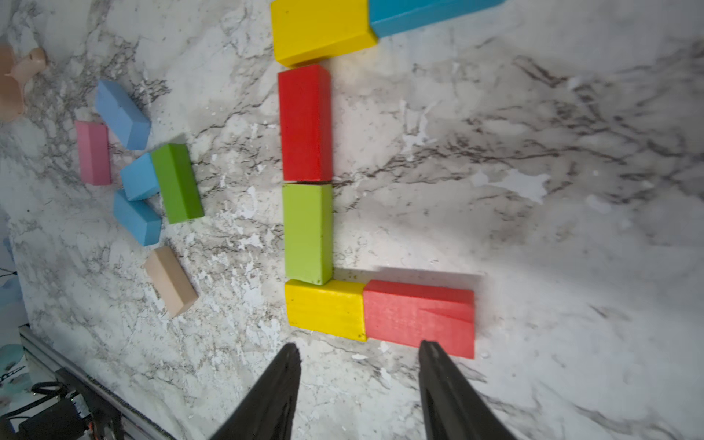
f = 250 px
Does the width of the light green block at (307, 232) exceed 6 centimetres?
no
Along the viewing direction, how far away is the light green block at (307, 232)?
About 15.7 centimetres from the camera.
